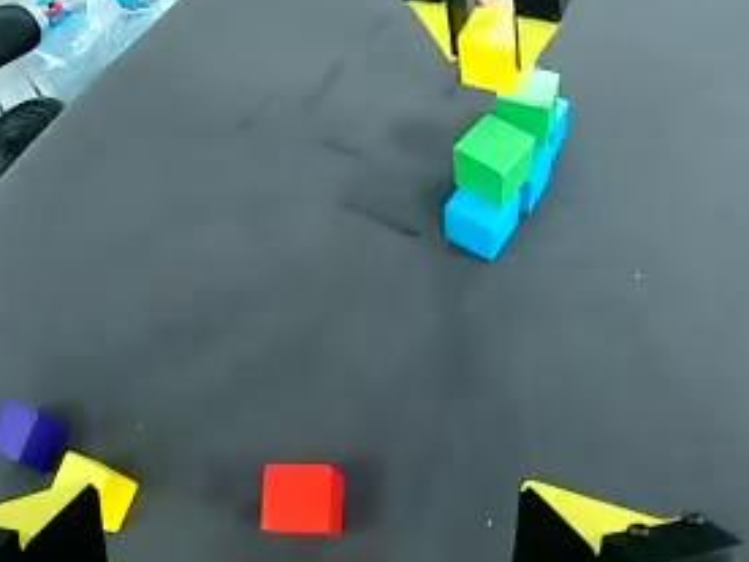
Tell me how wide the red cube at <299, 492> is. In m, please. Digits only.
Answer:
0.034
